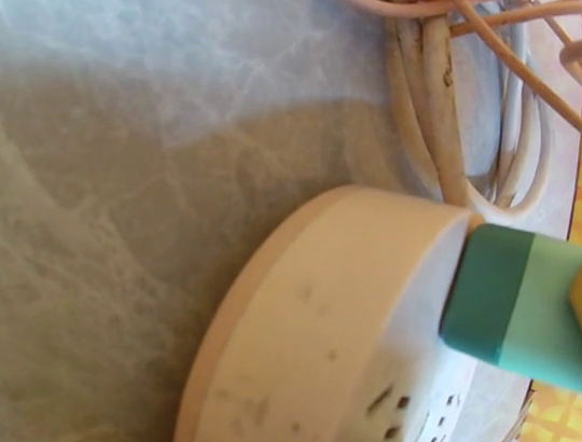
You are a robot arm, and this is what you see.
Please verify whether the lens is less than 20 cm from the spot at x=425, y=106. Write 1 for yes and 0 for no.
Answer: 1
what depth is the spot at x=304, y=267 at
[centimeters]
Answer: The distance from the camera to the spot at x=304, y=267 is 7.1 cm.
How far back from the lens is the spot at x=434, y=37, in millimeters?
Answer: Relative to the camera, the spot at x=434, y=37 sits at a depth of 104 mm.
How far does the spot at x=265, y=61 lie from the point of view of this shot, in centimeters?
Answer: From where the picture was taken, the spot at x=265, y=61 is about 8.1 cm away.
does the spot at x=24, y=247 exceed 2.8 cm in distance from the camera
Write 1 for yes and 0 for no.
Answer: 1
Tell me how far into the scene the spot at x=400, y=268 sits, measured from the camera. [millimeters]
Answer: Along the camera's viewing axis, the spot at x=400, y=268 is 67 mm out.
